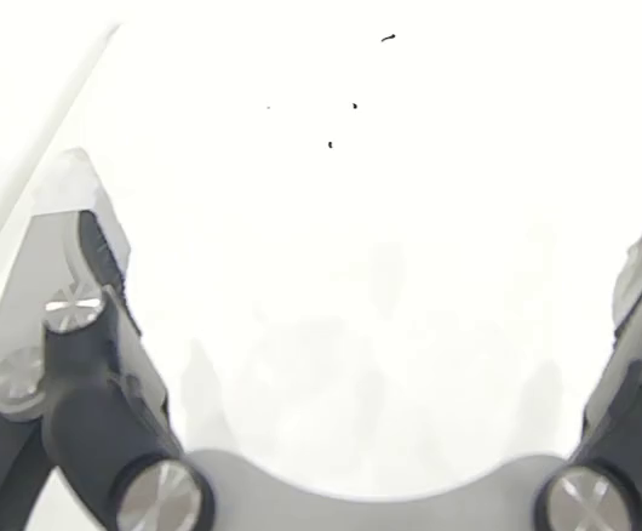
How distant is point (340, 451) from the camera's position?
0.20 m

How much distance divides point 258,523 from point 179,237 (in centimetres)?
16.7

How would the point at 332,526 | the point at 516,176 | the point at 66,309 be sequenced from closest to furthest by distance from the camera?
the point at 332,526, the point at 66,309, the point at 516,176

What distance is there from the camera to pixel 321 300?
21.9cm

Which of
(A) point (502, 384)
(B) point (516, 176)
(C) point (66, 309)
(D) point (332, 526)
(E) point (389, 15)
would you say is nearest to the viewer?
(D) point (332, 526)

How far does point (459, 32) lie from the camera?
26.5 cm

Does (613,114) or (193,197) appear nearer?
(193,197)

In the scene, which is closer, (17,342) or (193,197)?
(17,342)

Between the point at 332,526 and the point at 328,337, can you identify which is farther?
the point at 328,337

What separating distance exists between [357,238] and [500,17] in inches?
5.65

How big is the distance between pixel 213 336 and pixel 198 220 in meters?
0.04

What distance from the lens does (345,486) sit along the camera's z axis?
20.0 centimetres

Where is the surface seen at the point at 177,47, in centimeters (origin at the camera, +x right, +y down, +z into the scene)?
(-6.4, -9.8, 25.2)

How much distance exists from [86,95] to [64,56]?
0.03m

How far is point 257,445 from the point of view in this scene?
0.20 m

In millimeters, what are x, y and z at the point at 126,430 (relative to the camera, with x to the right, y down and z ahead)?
(-23, 19, 77)

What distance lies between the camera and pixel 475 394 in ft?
0.69

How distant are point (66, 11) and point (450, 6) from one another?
0.19 m

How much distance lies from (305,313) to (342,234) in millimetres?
33

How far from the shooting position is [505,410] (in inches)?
8.26

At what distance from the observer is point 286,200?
0.755ft

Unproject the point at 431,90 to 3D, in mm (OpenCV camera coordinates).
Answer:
(53, -79, 252)

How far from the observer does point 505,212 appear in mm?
233
